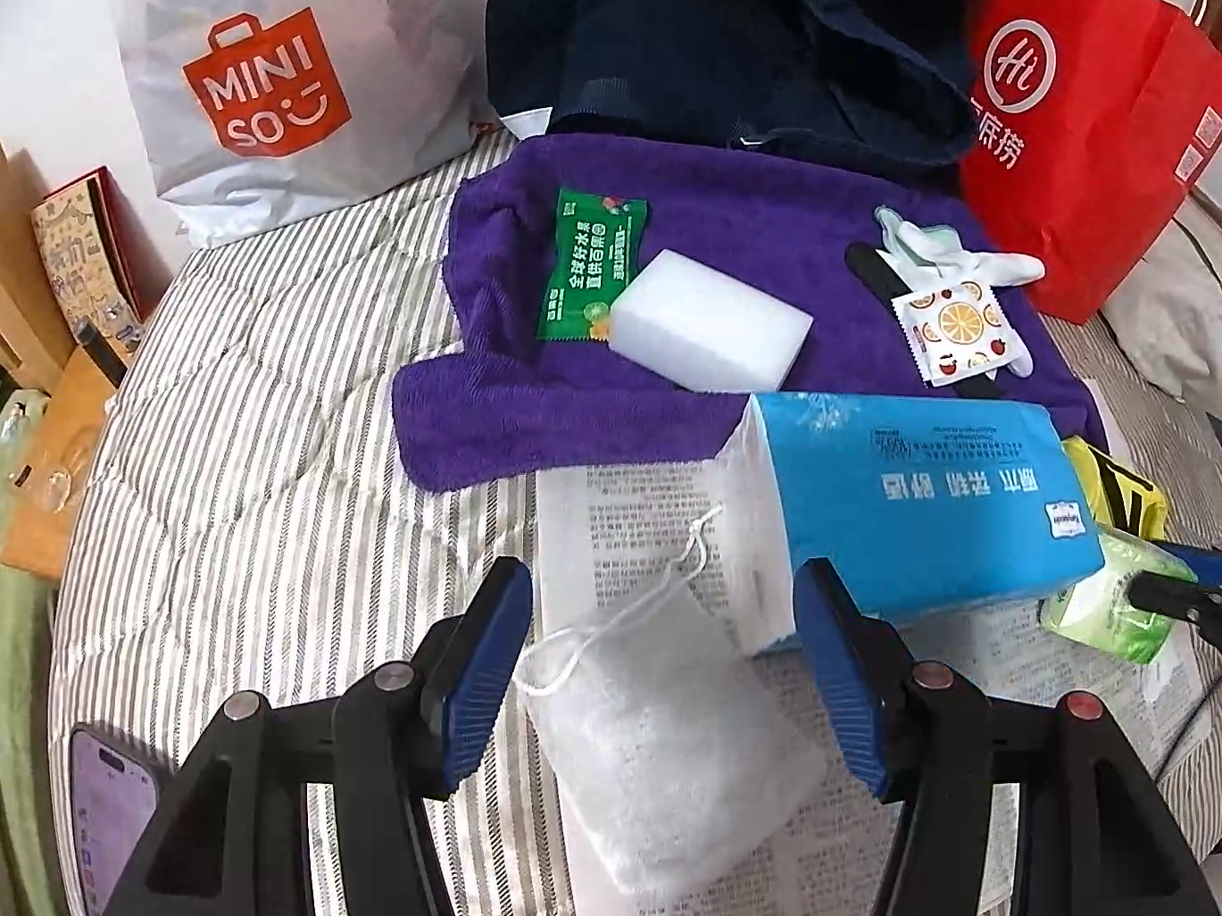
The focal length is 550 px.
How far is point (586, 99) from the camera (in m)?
0.29
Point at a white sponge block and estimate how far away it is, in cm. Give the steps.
Location: (688, 321)
Opposite edges: (622, 292), (788, 370)
Size in pixels = √((788 - 622)² + (370 - 292)²) = 183 px
Real size ≈ 8.0 cm
Distance from the camera = focal length × real size / size in pixels = 550 × 8.0 / 183 = 24.0 cm
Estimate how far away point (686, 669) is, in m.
0.19
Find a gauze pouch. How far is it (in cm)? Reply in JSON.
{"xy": [678, 765], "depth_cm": 16.9}
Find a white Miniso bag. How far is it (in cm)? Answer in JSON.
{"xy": [292, 60], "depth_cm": 19.1}
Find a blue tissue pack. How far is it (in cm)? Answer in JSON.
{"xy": [931, 503], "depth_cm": 17.4}
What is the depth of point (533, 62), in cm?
31.6
